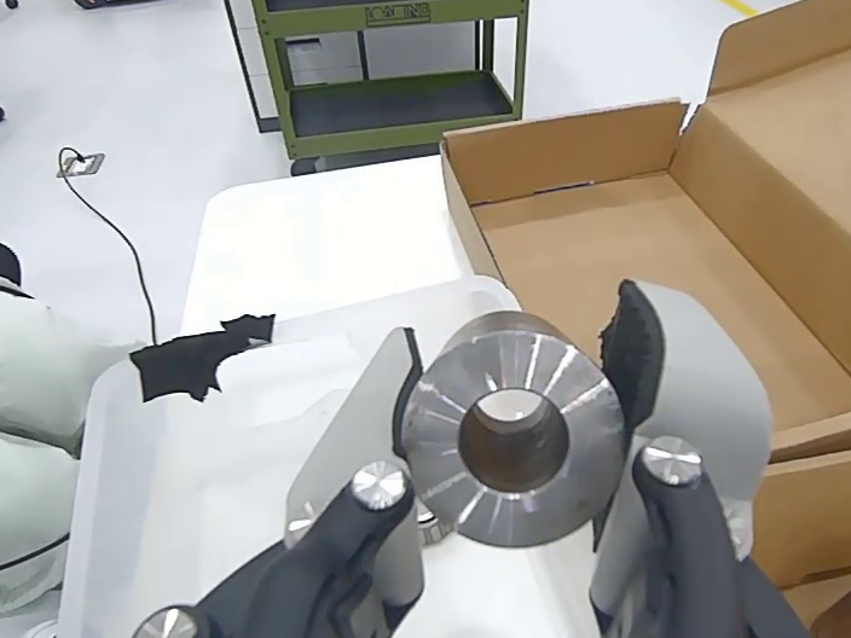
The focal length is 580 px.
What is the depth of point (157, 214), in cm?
152.5
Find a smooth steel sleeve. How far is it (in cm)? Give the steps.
Location: (501, 487)
Endpoints: (449, 524), (582, 352)
Size in pixels = √((582 - 449)² + (524 - 352)²) = 217 px
True size ≈ 4.0 cm
Depth = focal length · true size / size in pixels = 580 · 4.0 / 217 = 10.7 cm
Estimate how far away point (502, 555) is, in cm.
29.2
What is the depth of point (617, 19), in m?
2.391
